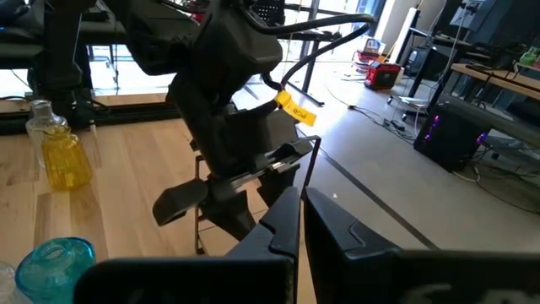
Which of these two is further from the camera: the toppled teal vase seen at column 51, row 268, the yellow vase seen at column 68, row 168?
yellow vase
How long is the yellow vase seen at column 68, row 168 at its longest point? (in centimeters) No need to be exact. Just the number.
11
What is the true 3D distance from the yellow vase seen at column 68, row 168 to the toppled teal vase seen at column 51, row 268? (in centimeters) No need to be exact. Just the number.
24
